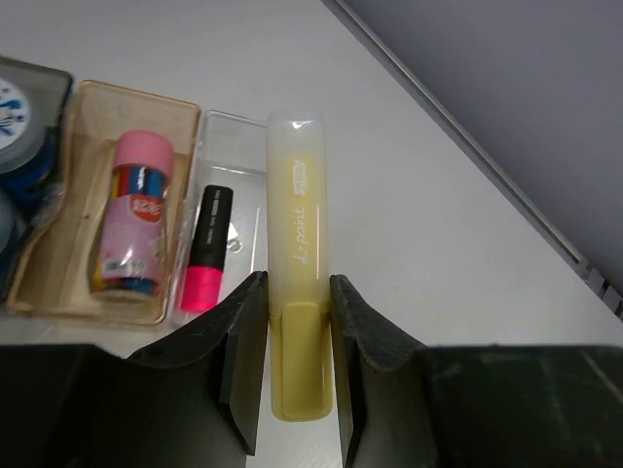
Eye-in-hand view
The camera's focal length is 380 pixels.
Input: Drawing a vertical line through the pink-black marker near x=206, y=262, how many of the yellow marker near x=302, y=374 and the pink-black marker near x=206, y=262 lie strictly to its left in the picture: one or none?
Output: None.
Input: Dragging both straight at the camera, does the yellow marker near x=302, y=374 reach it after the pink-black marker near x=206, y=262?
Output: No.
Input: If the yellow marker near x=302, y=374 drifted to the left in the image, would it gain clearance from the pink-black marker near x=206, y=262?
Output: No.
